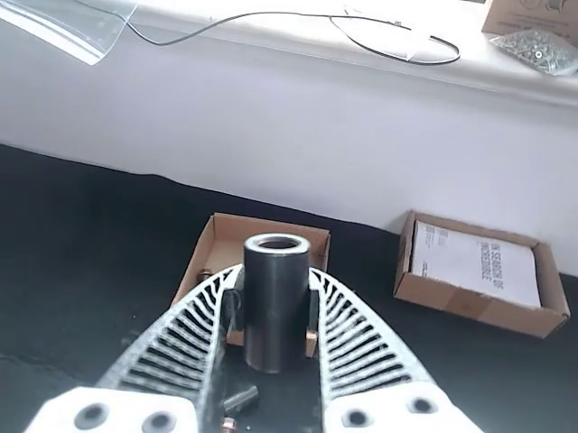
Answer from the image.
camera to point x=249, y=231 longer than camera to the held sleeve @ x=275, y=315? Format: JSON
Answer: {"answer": true}
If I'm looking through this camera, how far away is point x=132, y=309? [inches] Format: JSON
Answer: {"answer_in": 18.8}
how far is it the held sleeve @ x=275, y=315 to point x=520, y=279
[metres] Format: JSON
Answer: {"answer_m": 0.482}
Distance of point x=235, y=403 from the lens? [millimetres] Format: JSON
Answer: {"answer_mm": 400}
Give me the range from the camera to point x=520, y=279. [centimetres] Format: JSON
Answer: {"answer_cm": 50.1}
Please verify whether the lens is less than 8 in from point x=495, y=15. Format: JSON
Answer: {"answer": false}
